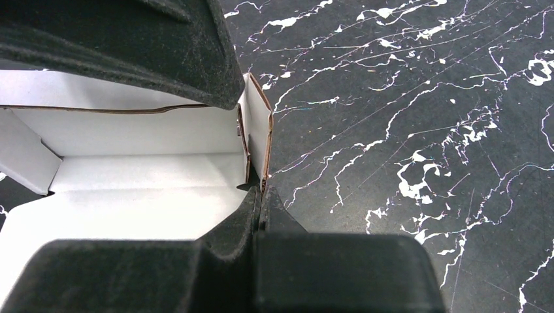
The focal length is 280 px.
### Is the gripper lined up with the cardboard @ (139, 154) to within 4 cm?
nope

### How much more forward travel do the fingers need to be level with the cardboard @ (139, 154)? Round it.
about 4 cm

